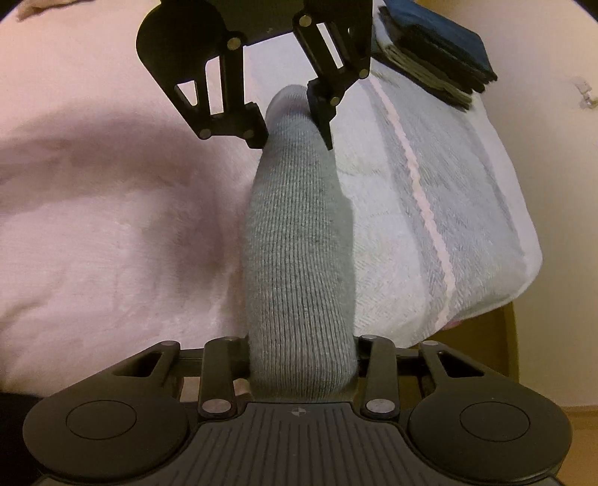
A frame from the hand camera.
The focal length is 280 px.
Work out how far the point at (455,304) is from the camera's viewpoint.
40.5 cm.
How much distance separates the camera from the point at (136,362)?
7.4 cm.
how far is the point at (393,381) from the point at (97,332) in real life
29.6 cm.
How far away from the viewer does the point at (128,144) sit?
30.2 cm.
